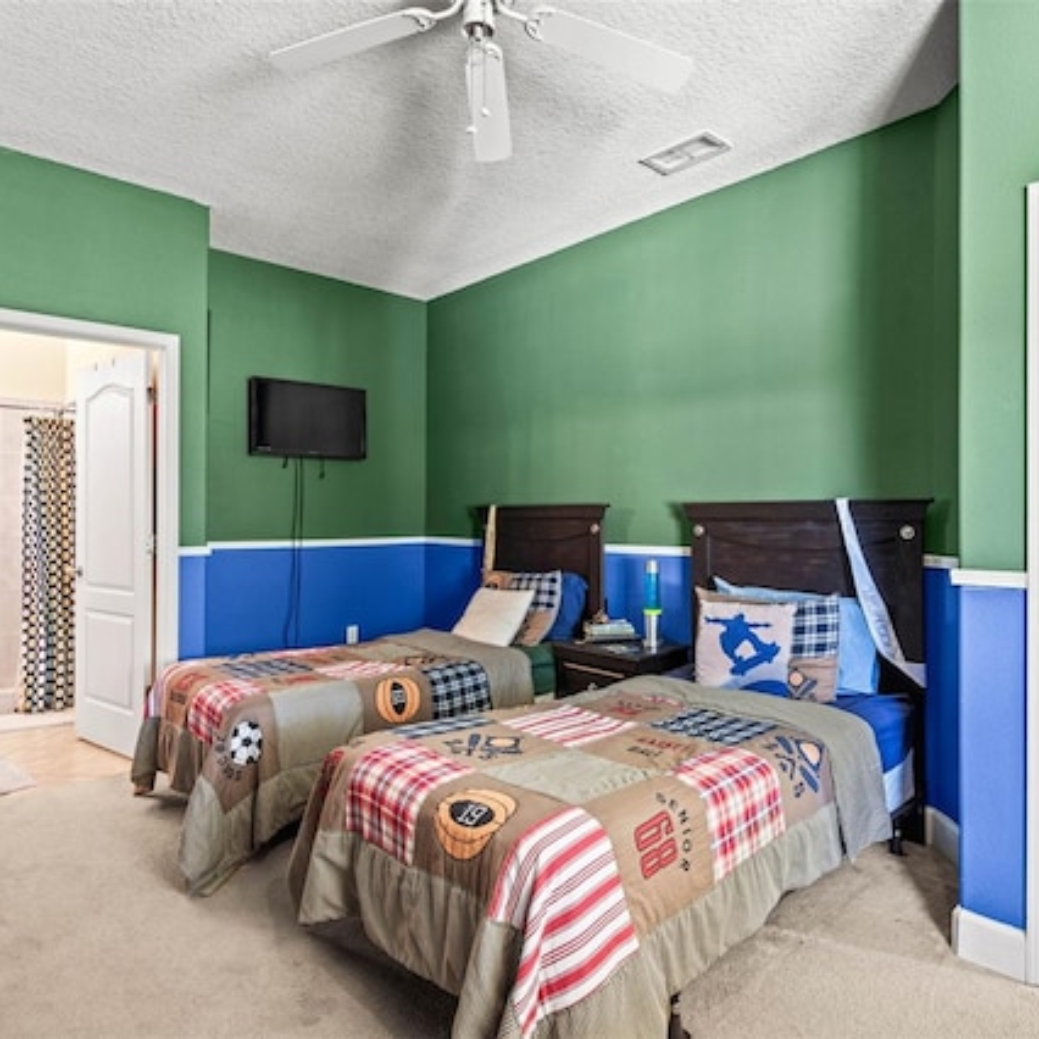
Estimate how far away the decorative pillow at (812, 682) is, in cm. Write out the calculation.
Opposite edges: (786, 679), (836, 679)
Physical size: about 18.8 cm
Apparent size = 836 - 786 = 50 px
Focal length: about 780 px
Depth = focal length * physical size / apparent size = 780 * 18.8 / 50 = 293.3 cm
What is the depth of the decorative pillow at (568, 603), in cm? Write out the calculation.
Opposite edges: (577, 573), (562, 640)
Physical size: about 37.2 cm
Apparent size = sqrt((577 - 562)^2 + (640 - 573)^2) = 69 px
Depth = focal length * physical size / apparent size = 780 * 37.2 / 69 = 420.5 cm
